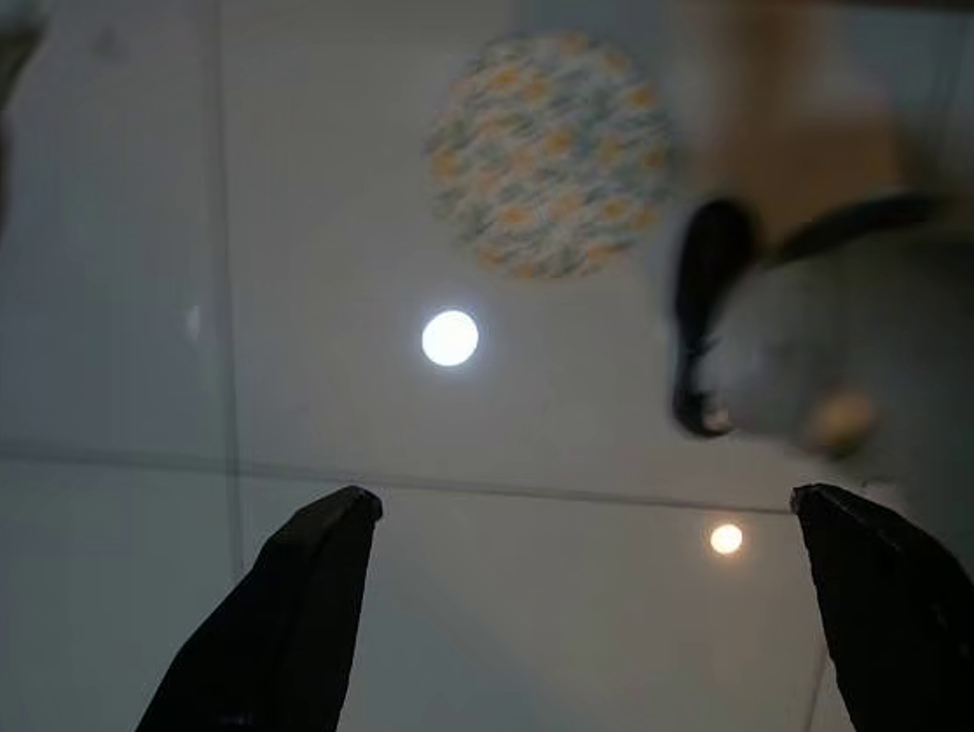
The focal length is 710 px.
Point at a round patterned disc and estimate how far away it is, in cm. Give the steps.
Position in the image: (550, 156)
Opposite edges: (428, 154), (669, 154)
Span in the image = 669 - 428 = 241 px
Physical span ~ 20.0 cm
Distance = focal length * physical span / span in the image = 710 * 20.0 / 241 = 58.9 cm
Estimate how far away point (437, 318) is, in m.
0.63
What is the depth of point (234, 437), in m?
0.67
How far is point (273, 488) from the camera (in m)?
0.68
